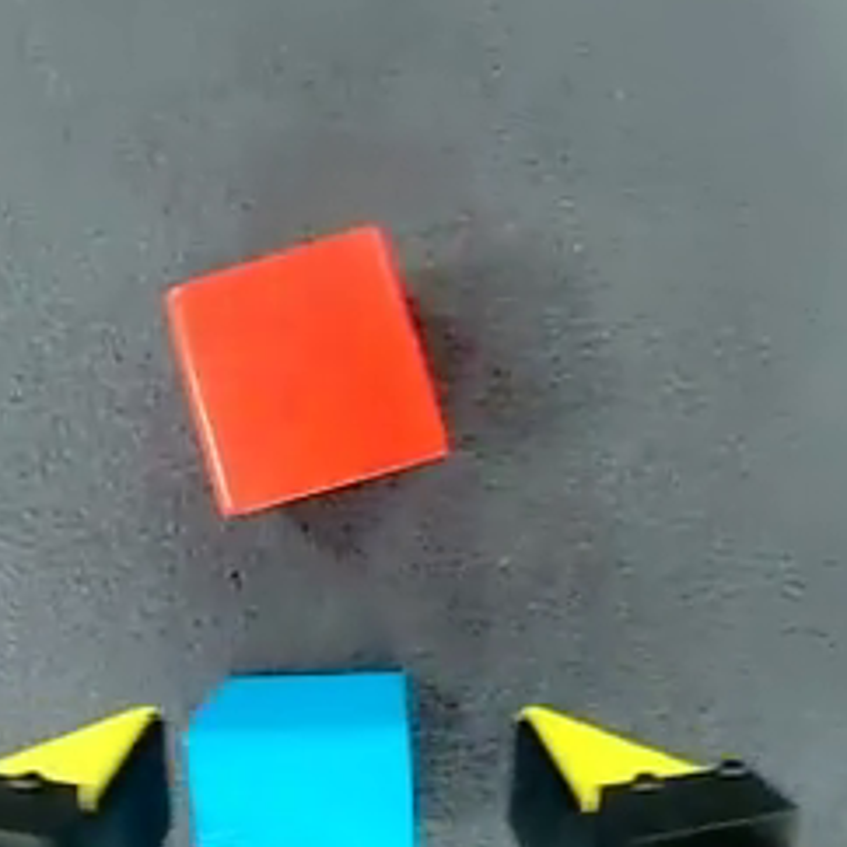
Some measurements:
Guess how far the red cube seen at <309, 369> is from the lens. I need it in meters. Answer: approximately 0.086 meters
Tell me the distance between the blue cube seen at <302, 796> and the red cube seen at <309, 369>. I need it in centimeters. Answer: approximately 5.2 centimeters
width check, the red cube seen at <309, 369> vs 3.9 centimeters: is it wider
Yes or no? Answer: no
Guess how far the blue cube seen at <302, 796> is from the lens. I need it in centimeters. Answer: approximately 8.4 centimeters
